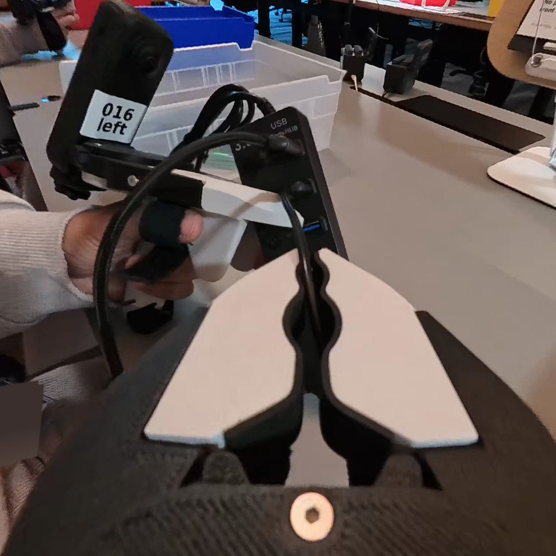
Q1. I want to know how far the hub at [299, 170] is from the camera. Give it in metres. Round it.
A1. 0.19

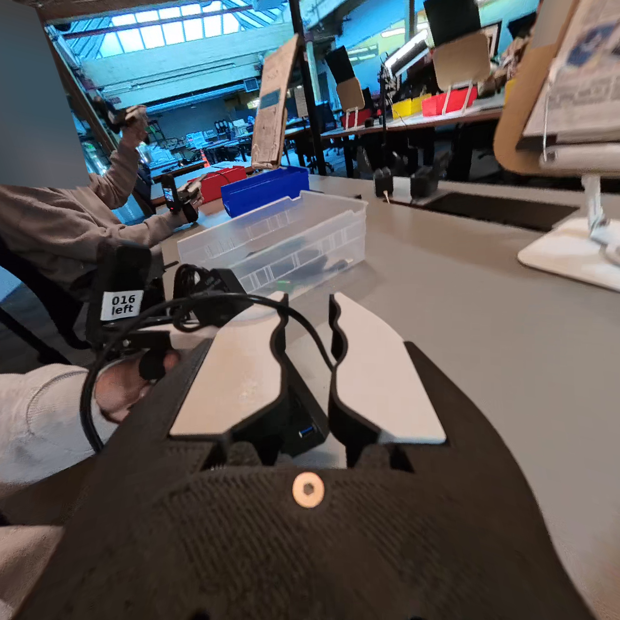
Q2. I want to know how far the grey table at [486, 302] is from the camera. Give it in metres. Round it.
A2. 0.32

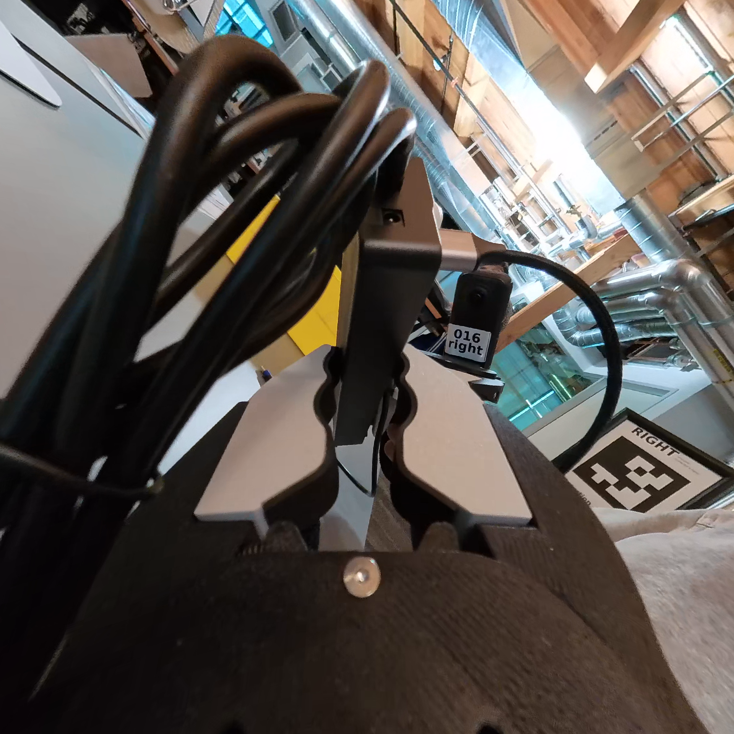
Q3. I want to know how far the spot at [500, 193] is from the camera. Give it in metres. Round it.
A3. 4.29

